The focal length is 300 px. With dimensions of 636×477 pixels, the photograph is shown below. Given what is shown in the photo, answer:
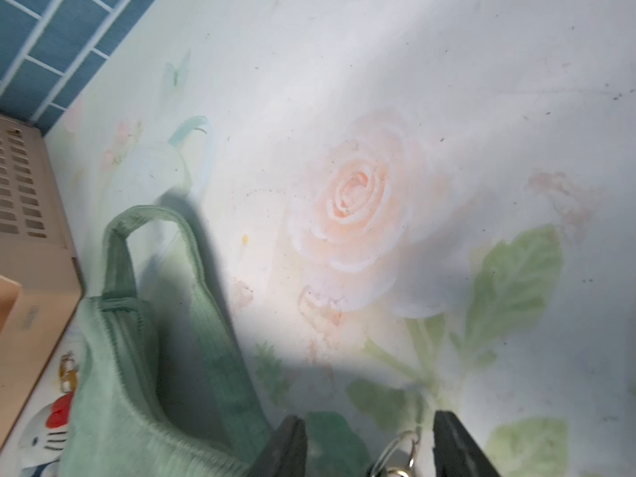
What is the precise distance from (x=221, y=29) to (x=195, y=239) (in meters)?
0.17

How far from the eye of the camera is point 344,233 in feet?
0.57

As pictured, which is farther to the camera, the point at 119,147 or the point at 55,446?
the point at 119,147

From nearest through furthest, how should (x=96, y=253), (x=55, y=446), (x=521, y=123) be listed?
(x=521, y=123) < (x=55, y=446) < (x=96, y=253)

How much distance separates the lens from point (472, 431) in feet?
0.39

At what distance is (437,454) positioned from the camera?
0.08m

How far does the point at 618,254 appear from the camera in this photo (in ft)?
0.32

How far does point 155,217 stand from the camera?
0.864ft

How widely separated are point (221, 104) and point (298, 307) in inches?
6.86

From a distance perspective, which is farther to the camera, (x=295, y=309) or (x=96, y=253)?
(x=96, y=253)

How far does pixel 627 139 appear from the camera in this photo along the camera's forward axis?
10.2cm

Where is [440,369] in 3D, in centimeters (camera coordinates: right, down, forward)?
(5.6, 5.5, 12.9)

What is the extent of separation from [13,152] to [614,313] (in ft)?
1.98

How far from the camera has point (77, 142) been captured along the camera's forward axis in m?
0.43

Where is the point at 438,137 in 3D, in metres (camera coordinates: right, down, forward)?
(0.062, -0.048, 0.149)

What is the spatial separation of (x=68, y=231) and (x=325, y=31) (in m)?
0.36

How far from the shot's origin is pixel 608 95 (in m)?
0.11

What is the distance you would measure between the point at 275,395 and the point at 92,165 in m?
0.35

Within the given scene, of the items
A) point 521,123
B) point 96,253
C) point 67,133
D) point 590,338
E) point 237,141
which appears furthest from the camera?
point 67,133

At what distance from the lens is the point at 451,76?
15.1cm

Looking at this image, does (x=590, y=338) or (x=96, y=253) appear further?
(x=96, y=253)

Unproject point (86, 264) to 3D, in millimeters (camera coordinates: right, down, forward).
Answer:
(-238, 26, 358)

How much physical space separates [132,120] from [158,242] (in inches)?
5.70
